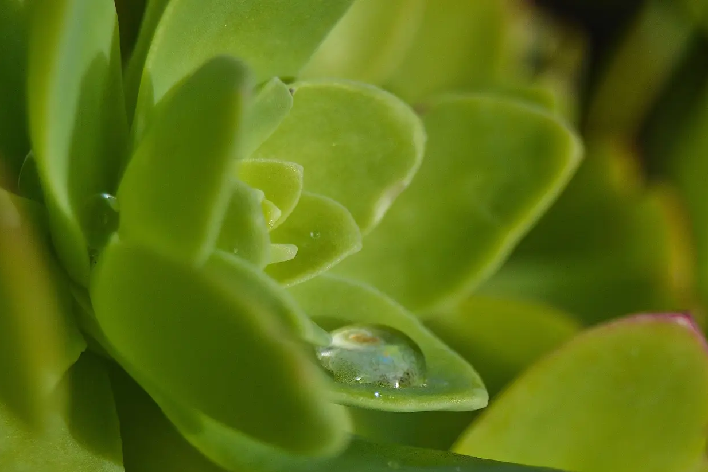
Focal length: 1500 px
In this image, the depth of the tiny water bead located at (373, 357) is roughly 68 millimeters.
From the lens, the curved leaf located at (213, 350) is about 59 millimeters away.
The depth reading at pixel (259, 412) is 58 millimeters.
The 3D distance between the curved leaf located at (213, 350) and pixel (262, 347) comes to 3 millimeters.
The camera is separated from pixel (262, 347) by 56 millimeters.
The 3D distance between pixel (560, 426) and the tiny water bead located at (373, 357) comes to 13 millimeters.
